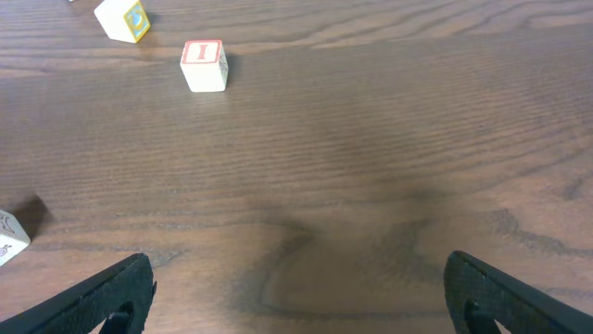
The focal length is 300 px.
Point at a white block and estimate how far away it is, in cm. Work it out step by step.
Position in the image: (205, 68)
Opposite edges: (204, 40), (204, 91)
Span in pixels = 91 - 40 = 51 px
Physical span ~ 4.1 cm
Distance from the camera = focal length * physical span / span in pixels = 300 * 4.1 / 51 = 24.1 cm
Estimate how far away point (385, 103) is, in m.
0.250
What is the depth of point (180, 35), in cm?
30.0
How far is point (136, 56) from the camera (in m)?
0.285
